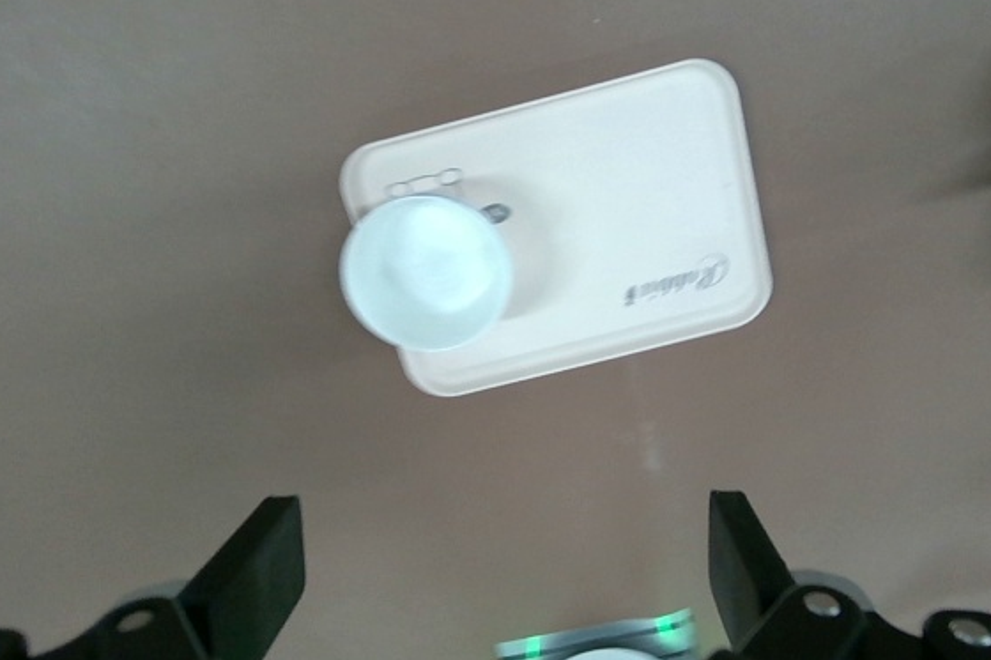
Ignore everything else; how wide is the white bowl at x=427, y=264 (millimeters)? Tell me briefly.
Close to 126 millimetres.
